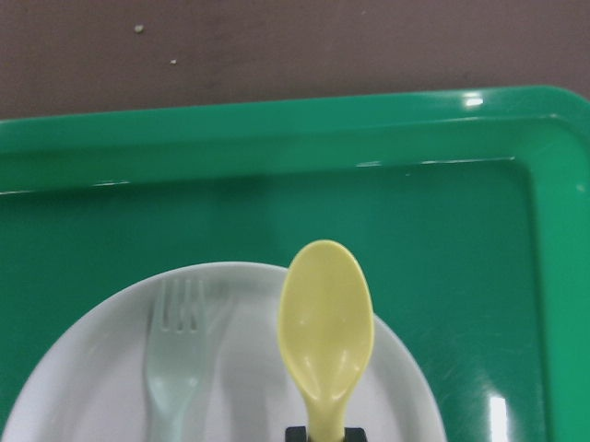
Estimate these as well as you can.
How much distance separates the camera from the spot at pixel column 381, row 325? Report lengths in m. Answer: 0.179
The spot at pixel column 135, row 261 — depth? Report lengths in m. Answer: 0.193
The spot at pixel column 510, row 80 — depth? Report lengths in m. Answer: 0.209
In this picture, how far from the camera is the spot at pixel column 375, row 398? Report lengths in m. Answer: 0.188
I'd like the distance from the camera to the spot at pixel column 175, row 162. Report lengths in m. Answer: 0.184
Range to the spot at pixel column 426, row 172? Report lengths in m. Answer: 0.202
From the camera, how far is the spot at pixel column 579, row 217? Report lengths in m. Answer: 0.184
